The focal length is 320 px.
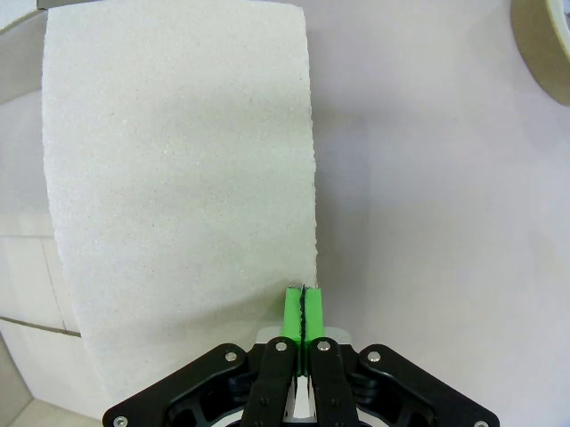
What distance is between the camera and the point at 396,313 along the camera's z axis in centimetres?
21.8

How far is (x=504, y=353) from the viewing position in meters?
0.222

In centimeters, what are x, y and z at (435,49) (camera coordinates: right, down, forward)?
(9.9, -11.4, 17.9)

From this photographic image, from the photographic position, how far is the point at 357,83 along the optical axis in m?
0.188

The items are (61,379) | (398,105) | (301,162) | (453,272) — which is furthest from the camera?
(61,379)

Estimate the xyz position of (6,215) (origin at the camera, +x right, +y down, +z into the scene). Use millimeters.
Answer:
(-261, -5, 221)

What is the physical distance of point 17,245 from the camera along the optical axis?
0.227 metres

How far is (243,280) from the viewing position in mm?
142

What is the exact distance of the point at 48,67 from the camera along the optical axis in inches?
3.62

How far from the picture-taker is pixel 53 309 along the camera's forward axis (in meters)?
0.237

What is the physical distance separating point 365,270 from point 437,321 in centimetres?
7.5

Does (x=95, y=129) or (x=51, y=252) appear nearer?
(x=95, y=129)

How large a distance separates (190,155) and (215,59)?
0.135ft

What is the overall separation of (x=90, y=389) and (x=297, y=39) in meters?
0.350

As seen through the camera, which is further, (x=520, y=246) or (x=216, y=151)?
(x=520, y=246)

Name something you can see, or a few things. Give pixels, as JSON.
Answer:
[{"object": "tape roll", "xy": [545, 40]}]

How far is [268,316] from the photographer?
15.0 cm

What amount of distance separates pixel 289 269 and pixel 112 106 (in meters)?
0.105
